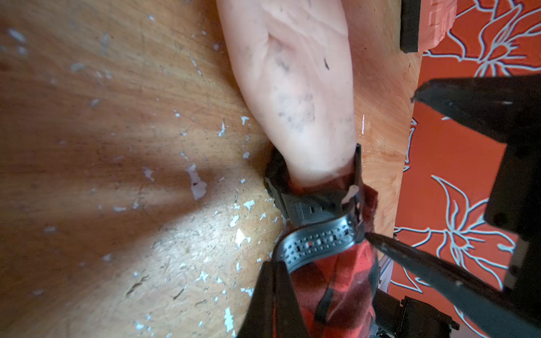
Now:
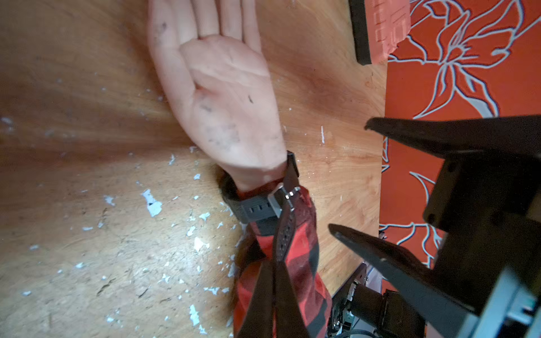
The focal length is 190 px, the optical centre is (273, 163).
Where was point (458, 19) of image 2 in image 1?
[507, 14]
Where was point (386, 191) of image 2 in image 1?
[403, 193]
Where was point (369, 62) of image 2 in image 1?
[415, 49]
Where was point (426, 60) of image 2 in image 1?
[464, 57]
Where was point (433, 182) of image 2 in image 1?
[456, 188]
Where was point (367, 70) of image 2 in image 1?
[406, 60]
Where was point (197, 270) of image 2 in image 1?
[236, 268]
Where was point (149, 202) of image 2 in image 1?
[193, 181]
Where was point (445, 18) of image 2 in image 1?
[491, 11]
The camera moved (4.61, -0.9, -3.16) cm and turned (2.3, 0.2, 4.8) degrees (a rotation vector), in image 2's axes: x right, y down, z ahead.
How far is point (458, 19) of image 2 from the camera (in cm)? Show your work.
In image 1: (507, 14)
Lens distortion: small, but non-square pixels can throw off triangulation
Depth: about 53.6 cm
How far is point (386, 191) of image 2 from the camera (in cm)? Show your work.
In image 1: (403, 193)
Lens distortion: small
With the camera's turn undone = (403, 193) rotated by (-2.3, -0.2, -4.8) degrees = (405, 190)
Disparity in x = 405 - 386 = 19 px
Pixels from centre = 405 - 273 = 132 px
Depth = (focal length * move right - pixels from centre * move ahead) / disparity = (190 * 4.61 - 132 * (-3.16)) / 19 = (875.9 - (-417.12)) / 19 = 1293.02 / 19 = 68.1 cm
